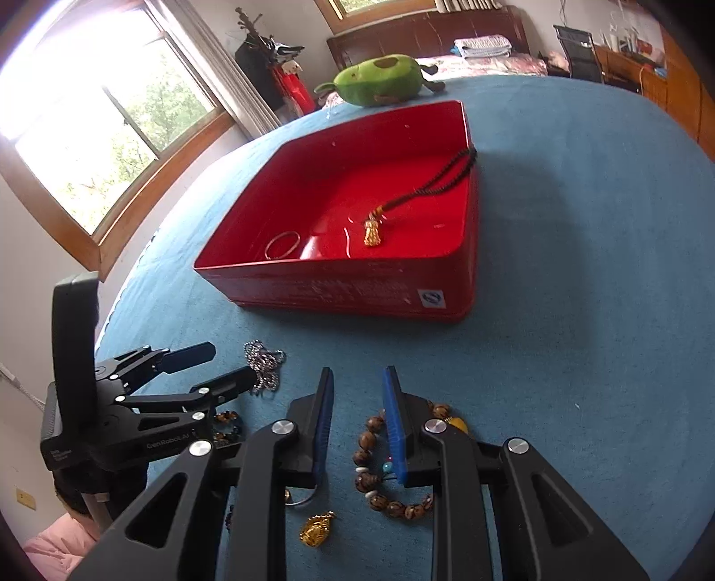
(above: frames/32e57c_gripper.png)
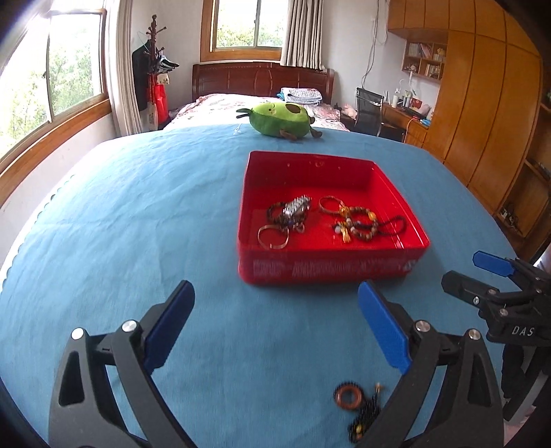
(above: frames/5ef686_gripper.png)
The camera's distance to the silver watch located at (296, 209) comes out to 33 cm.
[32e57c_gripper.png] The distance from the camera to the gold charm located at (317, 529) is 13 cm.
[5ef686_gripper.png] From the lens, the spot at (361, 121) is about 218 cm away.
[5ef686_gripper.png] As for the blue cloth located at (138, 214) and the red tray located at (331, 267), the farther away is the blue cloth.
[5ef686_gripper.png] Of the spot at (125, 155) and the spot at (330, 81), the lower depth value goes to the spot at (125, 155).
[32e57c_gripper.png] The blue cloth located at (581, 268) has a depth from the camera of 15 cm.
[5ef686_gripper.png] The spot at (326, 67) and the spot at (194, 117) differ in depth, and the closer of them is the spot at (194, 117).
